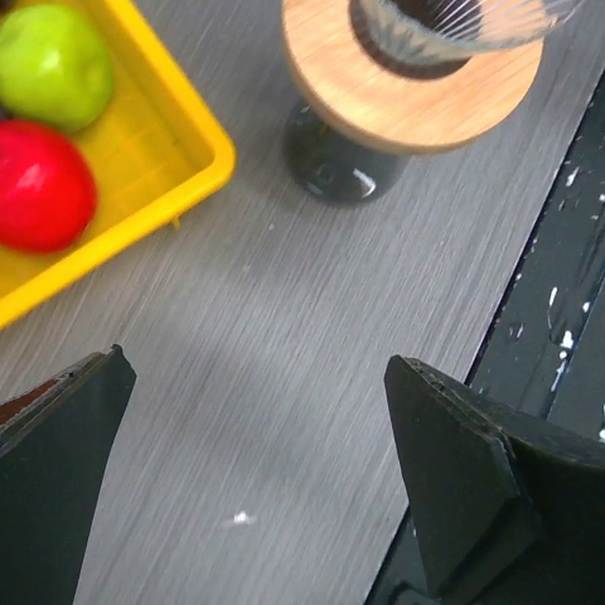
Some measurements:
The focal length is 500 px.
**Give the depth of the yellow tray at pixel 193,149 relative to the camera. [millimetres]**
The camera is 321 mm from the yellow tray at pixel 193,149.

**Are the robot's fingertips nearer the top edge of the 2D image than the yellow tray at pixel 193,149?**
No.

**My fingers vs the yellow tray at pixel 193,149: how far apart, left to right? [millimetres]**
My estimate is 43 mm left.

